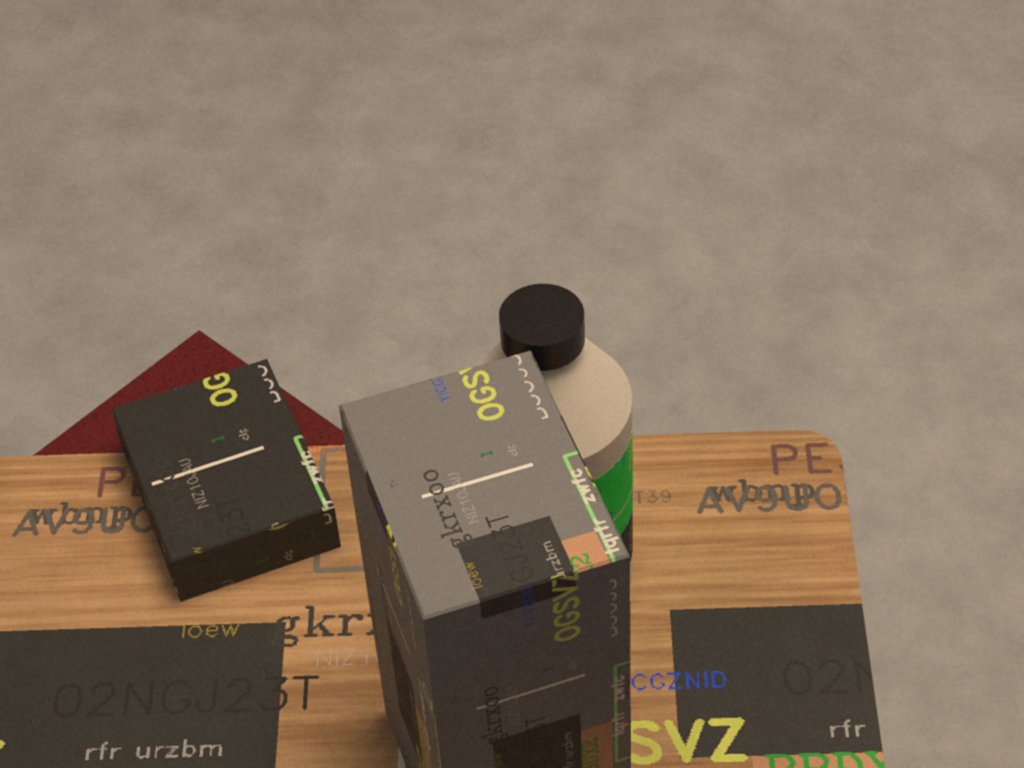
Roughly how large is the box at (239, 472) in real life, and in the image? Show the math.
True span ≈ 6.9 cm
Edges: (144, 506), (307, 449)
Span in pixels = √((307 − 144)² + (506 − 449)²) = 173 px
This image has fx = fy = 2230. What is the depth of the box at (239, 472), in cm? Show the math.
Depth = focal length × true span ÷ span in pixels = 2230 × 6.9 ÷ 173 = 88.9 cm
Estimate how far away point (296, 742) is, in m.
0.838
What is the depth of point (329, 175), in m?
2.104
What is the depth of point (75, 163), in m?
2.131
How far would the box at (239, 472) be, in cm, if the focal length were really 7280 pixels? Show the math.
Depth = focal length × true span ÷ span in pixels = 7280 × 6.9 ÷ 173 = 290.4 cm
